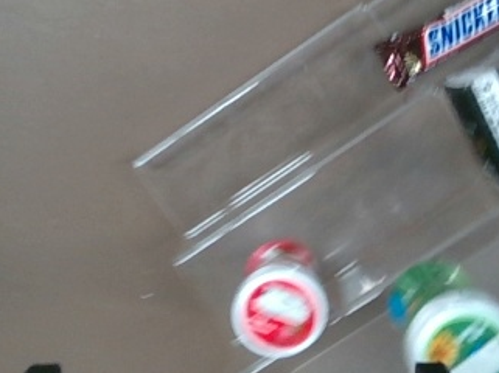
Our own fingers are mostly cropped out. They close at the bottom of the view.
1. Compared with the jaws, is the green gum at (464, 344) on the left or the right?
Right, judging by the image.
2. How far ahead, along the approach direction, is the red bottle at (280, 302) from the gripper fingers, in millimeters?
Still 200 millimeters.
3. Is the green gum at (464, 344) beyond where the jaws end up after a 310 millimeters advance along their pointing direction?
no
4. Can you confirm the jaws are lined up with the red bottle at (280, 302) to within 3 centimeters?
no
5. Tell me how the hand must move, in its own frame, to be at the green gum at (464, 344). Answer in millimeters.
Move 102 millimeters right, 56 millimeters down and 139 millimeters forward.
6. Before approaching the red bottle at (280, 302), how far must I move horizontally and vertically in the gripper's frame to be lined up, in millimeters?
Go 9 millimeters right and 57 millimeters down.
